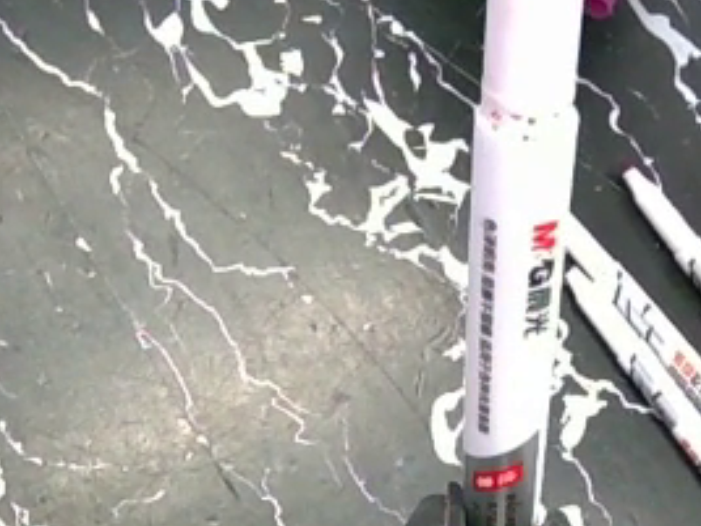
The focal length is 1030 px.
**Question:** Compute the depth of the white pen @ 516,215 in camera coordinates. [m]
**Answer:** 0.100 metres or so.

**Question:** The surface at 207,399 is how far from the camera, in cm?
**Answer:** 27.5 centimetres.

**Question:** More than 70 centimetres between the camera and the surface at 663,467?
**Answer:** No

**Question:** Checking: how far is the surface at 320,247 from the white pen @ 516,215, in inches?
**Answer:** It's about 7.7 inches.

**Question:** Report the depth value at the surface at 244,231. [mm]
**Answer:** Its depth is about 291 millimetres.

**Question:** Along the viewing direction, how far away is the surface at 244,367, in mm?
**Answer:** About 279 millimetres.

